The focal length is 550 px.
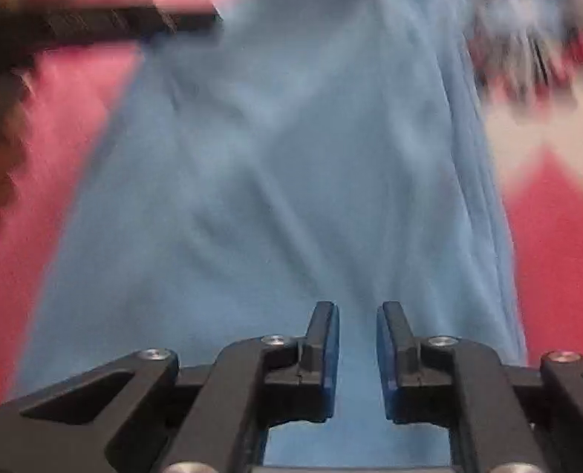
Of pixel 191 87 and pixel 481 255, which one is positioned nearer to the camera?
pixel 481 255

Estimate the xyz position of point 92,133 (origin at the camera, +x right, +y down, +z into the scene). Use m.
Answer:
(-0.130, -0.065, 0.339)

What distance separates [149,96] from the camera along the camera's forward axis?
304mm

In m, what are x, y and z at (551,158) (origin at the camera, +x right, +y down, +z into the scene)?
(0.103, -0.031, 0.202)

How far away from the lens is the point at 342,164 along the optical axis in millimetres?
218

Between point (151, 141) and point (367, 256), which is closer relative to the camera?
point (367, 256)

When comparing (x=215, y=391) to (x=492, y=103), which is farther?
(x=492, y=103)

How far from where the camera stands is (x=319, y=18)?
0.26m

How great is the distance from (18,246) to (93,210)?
0.07m

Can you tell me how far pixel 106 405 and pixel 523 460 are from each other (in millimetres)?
61

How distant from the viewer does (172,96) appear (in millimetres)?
292

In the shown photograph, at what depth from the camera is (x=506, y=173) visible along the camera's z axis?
20.8cm

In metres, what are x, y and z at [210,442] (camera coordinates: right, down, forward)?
(-0.011, 0.026, 0.067)

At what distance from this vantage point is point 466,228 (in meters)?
0.18

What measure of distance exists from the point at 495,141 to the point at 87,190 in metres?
0.21

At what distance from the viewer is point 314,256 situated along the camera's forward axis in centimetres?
20.4

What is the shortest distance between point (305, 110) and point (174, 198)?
0.07 m

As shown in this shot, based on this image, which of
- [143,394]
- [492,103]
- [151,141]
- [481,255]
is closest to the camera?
[143,394]

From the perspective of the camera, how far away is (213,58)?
28.9 cm

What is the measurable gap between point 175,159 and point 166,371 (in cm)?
19.1

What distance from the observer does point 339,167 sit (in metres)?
0.22

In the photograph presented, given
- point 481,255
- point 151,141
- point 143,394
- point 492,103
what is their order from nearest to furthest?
1. point 143,394
2. point 481,255
3. point 492,103
4. point 151,141
